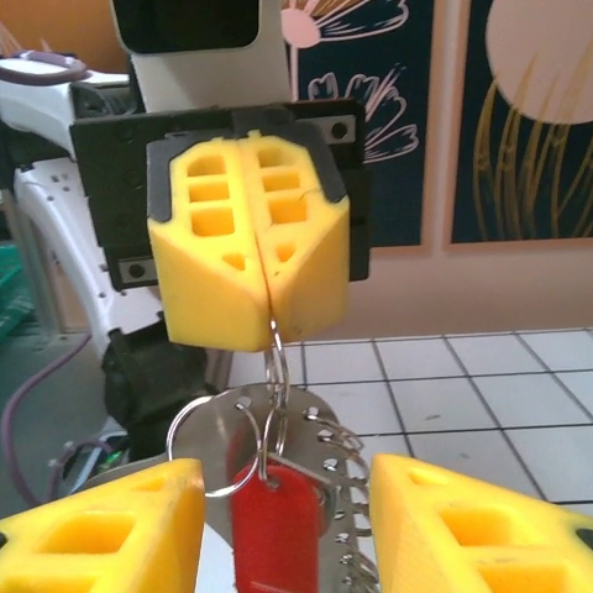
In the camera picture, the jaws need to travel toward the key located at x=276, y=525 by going down.
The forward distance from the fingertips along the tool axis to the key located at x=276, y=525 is 0.01 m.
